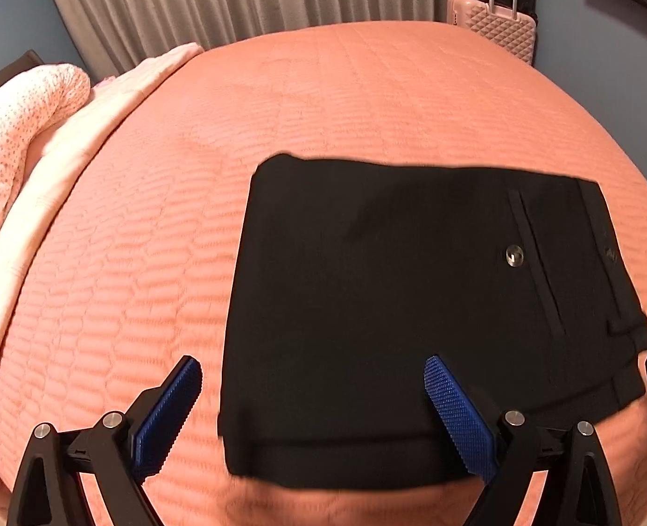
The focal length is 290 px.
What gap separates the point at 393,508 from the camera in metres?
0.120

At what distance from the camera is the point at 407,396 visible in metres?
0.126

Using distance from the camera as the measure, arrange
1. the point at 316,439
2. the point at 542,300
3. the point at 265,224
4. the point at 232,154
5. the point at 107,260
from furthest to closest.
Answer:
the point at 232,154, the point at 107,260, the point at 265,224, the point at 542,300, the point at 316,439

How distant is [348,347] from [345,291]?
0.109 feet

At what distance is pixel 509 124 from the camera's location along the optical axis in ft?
1.112

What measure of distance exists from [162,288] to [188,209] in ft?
0.325

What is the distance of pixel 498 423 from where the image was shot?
6.2cm

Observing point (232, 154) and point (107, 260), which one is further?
point (232, 154)

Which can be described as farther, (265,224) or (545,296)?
(265,224)

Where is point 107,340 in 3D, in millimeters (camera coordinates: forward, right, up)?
(205, -201, -70)

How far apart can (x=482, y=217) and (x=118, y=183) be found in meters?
0.481

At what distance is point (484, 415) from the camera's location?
0.219ft

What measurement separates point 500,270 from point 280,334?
0.145 m

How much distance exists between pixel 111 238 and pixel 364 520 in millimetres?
379

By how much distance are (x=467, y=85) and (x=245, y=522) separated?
2.229 ft

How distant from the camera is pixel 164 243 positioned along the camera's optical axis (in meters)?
0.262

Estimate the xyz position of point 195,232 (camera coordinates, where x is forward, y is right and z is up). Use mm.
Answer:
(263, -126, 31)

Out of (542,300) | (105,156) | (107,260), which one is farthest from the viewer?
(105,156)

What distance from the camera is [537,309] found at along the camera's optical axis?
0.145 metres

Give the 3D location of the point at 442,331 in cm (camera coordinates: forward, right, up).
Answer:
(14.6, 6.6, -3.7)

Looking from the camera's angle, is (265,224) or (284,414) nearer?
(284,414)

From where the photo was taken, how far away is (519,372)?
5.07 inches

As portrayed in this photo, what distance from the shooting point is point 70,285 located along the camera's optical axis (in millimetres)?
253
